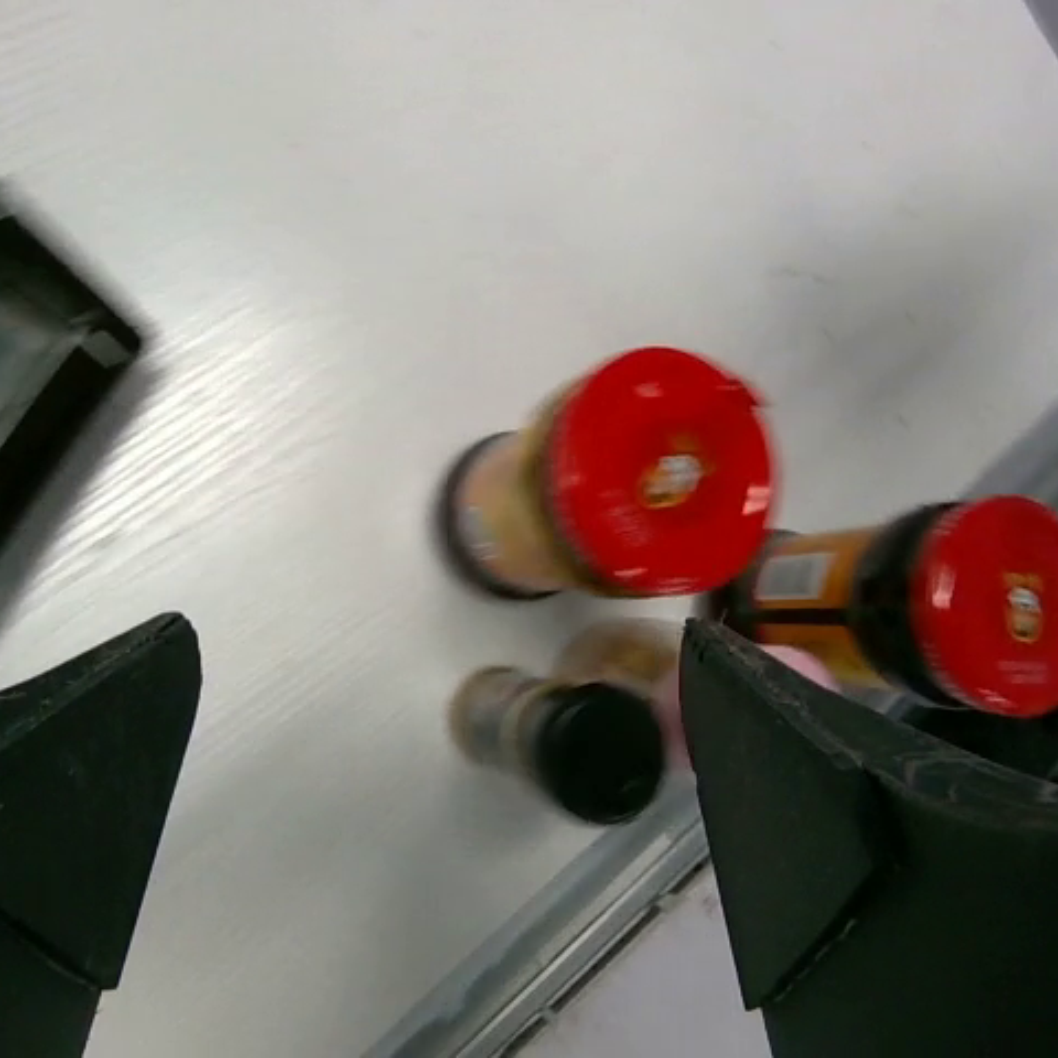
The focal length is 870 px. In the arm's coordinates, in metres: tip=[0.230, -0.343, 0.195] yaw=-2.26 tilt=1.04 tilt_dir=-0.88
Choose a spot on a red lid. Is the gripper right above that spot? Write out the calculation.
Red lid: pixel (1003, 589)
Going straight down, the gripper lands at: (307, 639)
Error right in the image ≈ 0.183 m
Error up in the image ≈ 0.014 m
Image right, in the arm's axes = (cos(yaw), sin(yaw)) = (cos(-2.26), sin(-2.26)) = (-0.636, -0.772)
Image up, in the arm's axes = (-sin(yaw), cos(yaw)) = (0.772, -0.636)
Move = error right × image right + error up × image up = 0.183 × (-0.636, -0.772) + 0.014 × (0.772, -0.636) = (-0.106, -0.150) m
Goal = tip + move = (0.230, -0.343) + (-0.106, -0.150) = (0.124, -0.493) m
Length of the move = √((-0.106)² + (-0.150)²) = 0.184 m
Lined up (within 0.02 m)? 0.184 ≥ 0.02, so no
